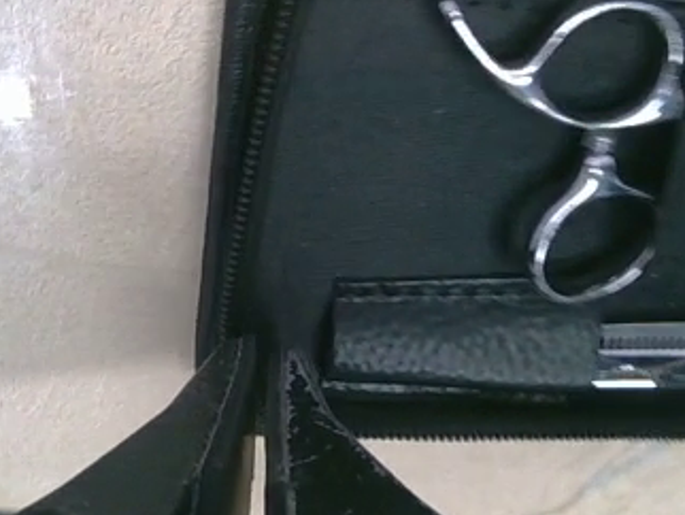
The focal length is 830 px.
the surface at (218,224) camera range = 15cm.
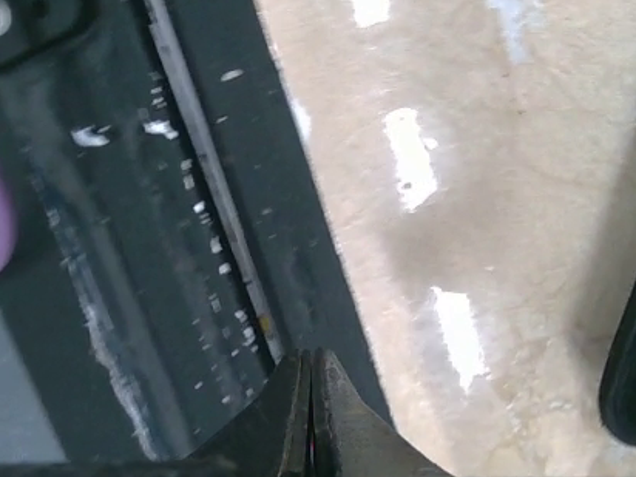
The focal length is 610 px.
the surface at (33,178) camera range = 23cm.
